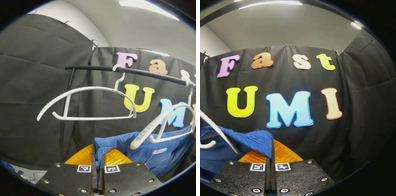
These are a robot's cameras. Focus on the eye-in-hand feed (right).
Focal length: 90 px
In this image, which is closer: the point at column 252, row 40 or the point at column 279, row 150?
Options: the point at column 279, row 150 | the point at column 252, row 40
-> the point at column 279, row 150
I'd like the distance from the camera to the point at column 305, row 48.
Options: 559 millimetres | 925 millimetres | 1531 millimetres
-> 925 millimetres
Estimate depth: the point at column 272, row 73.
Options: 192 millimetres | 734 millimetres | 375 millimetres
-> 734 millimetres
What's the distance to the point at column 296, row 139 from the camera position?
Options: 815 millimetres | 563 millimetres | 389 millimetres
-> 563 millimetres
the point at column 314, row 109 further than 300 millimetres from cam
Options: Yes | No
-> Yes
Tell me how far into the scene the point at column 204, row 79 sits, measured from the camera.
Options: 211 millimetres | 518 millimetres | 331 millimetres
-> 518 millimetres
